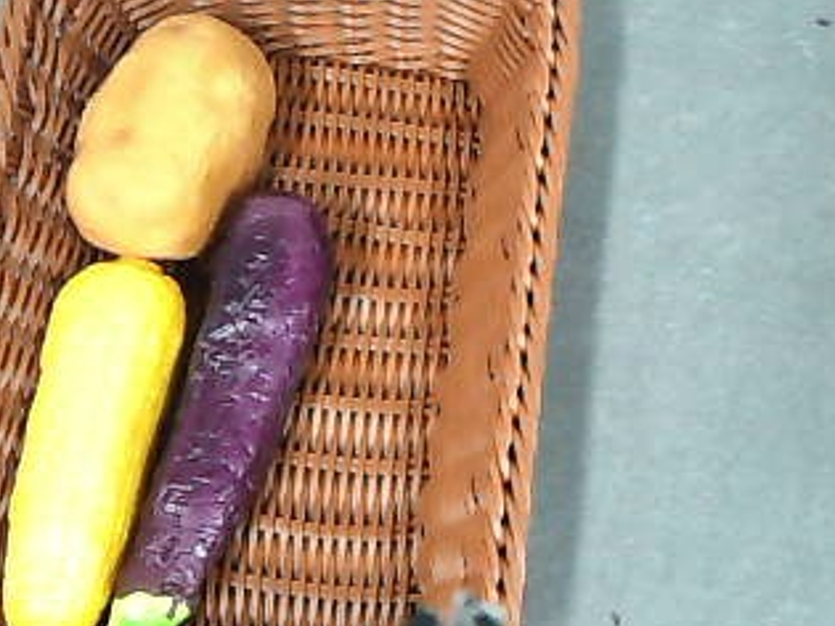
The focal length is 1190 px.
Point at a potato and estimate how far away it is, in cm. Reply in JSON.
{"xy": [170, 133], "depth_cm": 39.5}
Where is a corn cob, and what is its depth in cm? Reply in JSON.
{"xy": [94, 457], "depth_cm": 37.9}
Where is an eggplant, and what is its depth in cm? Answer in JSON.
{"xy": [229, 396], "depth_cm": 39.0}
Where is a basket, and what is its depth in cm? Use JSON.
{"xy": [499, 279], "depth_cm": 40.5}
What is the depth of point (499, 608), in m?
0.363
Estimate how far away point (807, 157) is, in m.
0.474
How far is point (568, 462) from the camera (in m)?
0.441
